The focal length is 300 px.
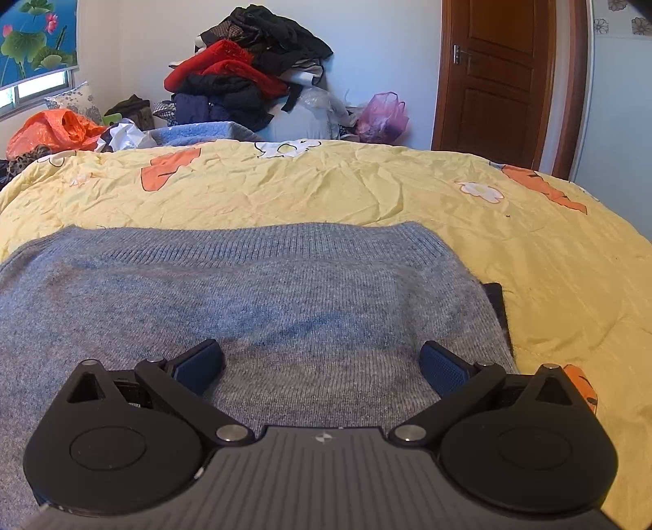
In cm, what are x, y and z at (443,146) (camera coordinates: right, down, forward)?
(86.0, -89.7, 190.8)

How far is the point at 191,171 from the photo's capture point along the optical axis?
37.1 cm

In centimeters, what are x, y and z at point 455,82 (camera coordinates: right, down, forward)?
(90.3, -129.1, 161.7)

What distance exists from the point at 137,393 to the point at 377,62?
7.242 feet

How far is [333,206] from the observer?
290 millimetres

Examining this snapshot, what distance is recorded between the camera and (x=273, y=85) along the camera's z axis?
1.41 meters

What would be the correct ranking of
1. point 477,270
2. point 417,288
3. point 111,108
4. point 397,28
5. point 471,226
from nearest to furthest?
point 417,288 → point 477,270 → point 471,226 → point 397,28 → point 111,108

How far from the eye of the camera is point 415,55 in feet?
5.23

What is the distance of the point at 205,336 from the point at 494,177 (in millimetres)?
431

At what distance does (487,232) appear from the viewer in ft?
0.83

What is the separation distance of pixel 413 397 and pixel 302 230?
15.1 centimetres

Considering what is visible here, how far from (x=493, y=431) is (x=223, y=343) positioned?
0.12 metres

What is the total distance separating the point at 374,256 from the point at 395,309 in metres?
0.05

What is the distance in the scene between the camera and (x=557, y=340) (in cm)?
14.8

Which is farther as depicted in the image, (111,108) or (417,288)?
(111,108)

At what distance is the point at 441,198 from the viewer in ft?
1.01

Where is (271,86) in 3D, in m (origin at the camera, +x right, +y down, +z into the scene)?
(-0.276, -1.003, 1.398)

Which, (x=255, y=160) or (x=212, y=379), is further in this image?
(x=255, y=160)

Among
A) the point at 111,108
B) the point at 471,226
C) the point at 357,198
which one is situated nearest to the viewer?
the point at 471,226

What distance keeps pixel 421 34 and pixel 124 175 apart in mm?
2079

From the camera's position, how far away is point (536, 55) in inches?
51.85

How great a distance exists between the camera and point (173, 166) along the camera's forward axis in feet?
1.28
